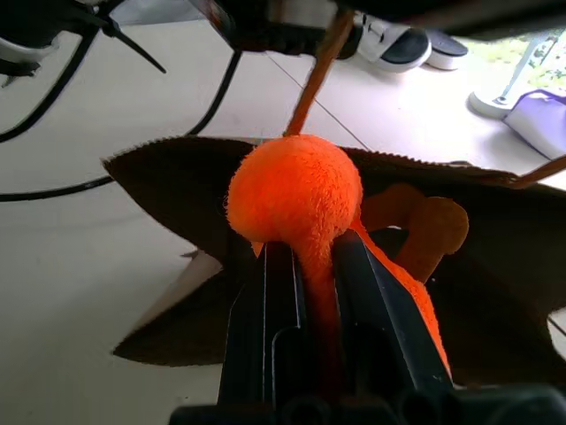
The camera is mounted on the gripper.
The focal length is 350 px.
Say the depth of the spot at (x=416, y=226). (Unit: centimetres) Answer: 14.1cm.
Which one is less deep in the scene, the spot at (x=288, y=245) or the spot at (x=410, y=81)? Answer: The spot at (x=288, y=245).
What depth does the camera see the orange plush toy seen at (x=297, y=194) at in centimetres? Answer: 8.3cm.
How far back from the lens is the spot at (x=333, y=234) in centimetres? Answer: 8.3cm.
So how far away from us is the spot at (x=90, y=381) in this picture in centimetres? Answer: 20.1cm.
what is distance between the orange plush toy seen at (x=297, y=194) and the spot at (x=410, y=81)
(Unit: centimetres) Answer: 53.3cm.
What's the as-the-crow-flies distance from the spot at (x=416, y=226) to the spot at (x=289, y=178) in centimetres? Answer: 7.9cm.
